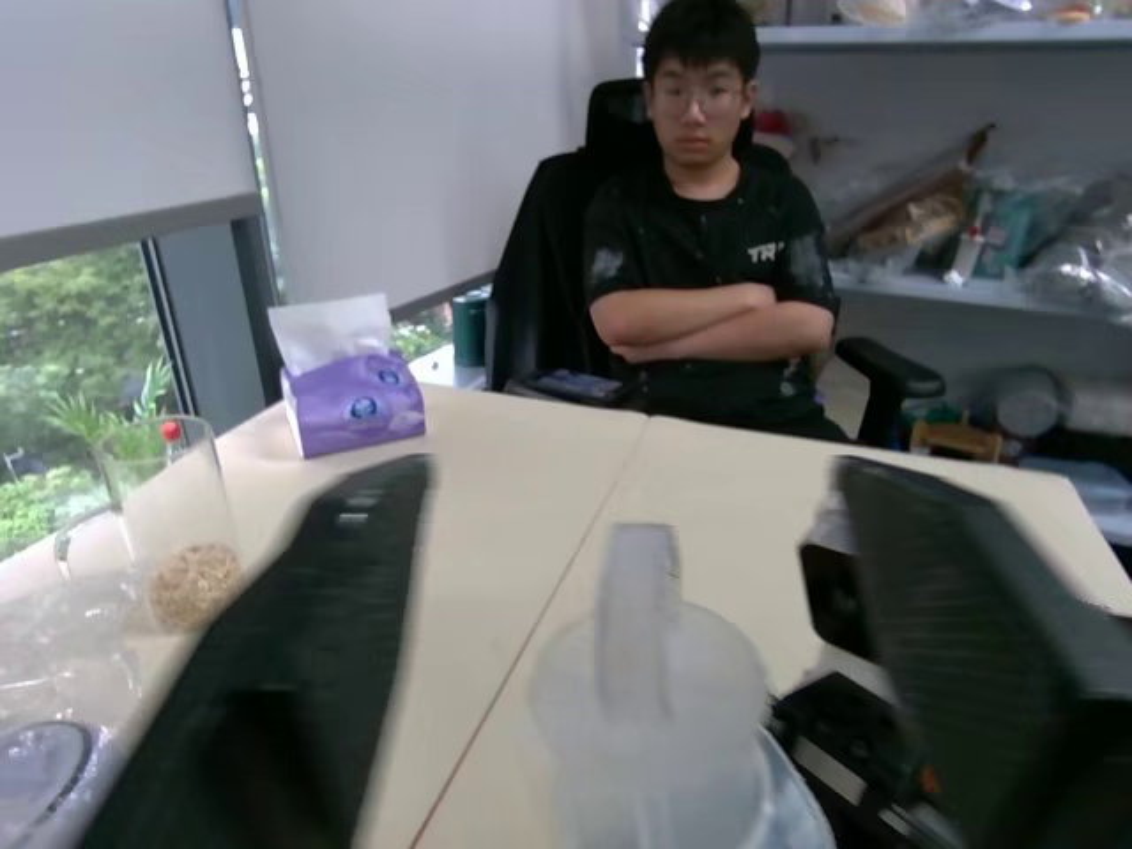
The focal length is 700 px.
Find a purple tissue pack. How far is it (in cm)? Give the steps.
Position in the image: (356, 402)
Opposite edges: (287, 415), (420, 389)
Size in the image = sqrt((420 - 287)**2 + (415 - 389)**2) = 136 px
Physical size ~ 12.1 cm
Depth = focal length * physical size / size in the image = 700 * 12.1 / 136 = 62.3 cm
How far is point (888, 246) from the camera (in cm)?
144.4
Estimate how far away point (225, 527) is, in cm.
43.1
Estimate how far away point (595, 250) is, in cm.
116.3
